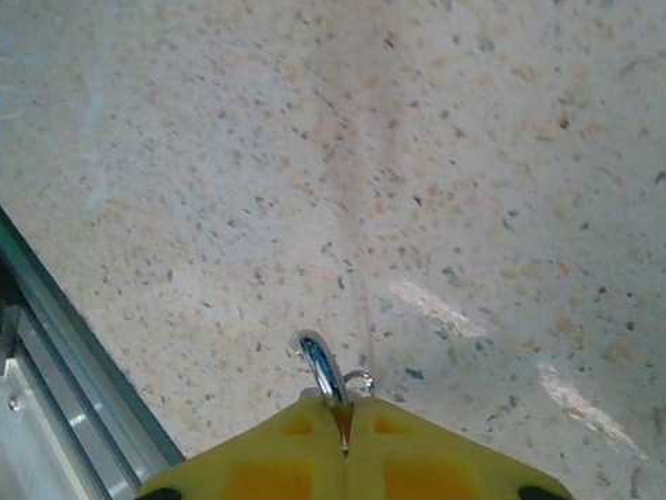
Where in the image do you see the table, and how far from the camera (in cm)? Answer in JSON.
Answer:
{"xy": [519, 95], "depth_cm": 12.0}

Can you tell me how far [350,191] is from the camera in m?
0.157

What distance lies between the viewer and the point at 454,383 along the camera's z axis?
0.136 metres

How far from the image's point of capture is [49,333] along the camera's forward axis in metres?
0.332

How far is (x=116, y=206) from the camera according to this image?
263mm

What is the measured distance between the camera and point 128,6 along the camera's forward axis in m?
0.247

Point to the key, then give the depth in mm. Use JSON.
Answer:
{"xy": [344, 422], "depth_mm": 82}

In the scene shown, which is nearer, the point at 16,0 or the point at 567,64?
the point at 567,64

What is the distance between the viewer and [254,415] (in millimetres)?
193

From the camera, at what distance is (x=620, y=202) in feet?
0.351

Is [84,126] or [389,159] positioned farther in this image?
[84,126]

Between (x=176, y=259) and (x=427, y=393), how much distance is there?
126mm

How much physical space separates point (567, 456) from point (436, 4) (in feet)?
0.360

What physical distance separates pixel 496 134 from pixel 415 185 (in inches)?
0.99

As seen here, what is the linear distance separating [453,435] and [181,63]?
0.619 ft

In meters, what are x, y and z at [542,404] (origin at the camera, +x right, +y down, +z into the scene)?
(0.046, 0.034, 0.121)

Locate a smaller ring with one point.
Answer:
(360, 380)

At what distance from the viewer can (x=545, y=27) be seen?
11.5cm

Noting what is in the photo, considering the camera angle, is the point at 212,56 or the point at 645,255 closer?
the point at 645,255

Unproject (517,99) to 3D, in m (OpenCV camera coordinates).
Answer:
(0.042, -0.034, 0.121)
